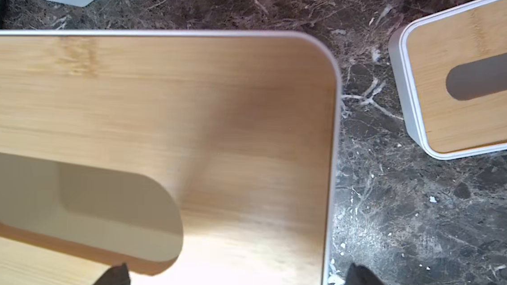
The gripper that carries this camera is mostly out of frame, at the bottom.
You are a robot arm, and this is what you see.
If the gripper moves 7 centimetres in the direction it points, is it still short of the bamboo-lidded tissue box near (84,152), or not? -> No
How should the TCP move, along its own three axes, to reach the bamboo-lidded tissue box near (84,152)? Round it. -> Left: 6 centimetres, then up: 2 centimetres, then forward: 3 centimetres
